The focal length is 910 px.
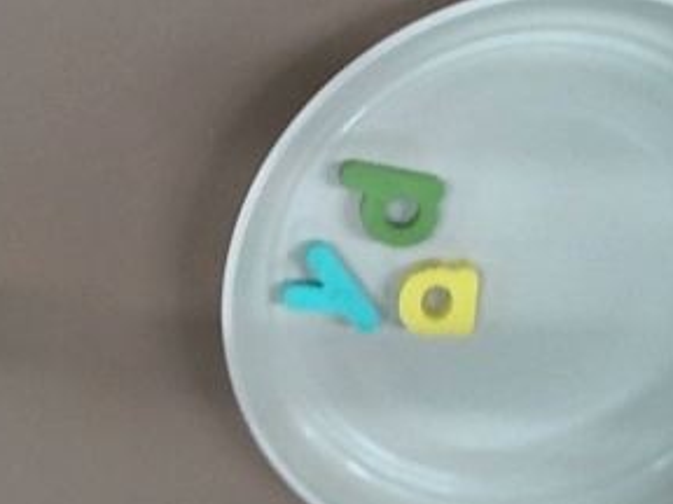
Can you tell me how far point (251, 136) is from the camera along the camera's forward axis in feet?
0.93

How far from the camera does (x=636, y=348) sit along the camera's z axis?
0.32 meters

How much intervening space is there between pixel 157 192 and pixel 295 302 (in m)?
0.06

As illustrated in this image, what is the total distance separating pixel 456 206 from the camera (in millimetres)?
295

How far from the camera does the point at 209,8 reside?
268 millimetres

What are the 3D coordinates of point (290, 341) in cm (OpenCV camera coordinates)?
(-1.6, 3.0, 30.1)

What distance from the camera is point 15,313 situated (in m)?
0.30

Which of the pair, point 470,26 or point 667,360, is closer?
point 470,26

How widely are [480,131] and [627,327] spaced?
0.09m

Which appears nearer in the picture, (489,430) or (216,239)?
(216,239)

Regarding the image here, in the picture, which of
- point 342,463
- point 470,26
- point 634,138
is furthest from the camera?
point 342,463

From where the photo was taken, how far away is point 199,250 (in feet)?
0.97

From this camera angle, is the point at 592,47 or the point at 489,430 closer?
the point at 592,47

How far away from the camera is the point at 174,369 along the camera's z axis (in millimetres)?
313

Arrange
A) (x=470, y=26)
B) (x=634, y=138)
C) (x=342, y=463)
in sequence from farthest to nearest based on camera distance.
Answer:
(x=342, y=463), (x=634, y=138), (x=470, y=26)

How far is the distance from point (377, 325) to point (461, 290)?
3.0 cm

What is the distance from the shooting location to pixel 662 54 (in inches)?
10.79

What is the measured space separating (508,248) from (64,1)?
161 mm

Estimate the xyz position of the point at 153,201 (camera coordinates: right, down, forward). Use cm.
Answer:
(-6.0, -1.6, 28.9)

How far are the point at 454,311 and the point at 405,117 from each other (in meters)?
0.07

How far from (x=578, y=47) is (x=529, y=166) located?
0.04 metres

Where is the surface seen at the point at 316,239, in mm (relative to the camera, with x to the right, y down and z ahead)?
(-7, -4, 291)

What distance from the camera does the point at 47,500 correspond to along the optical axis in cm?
32.8
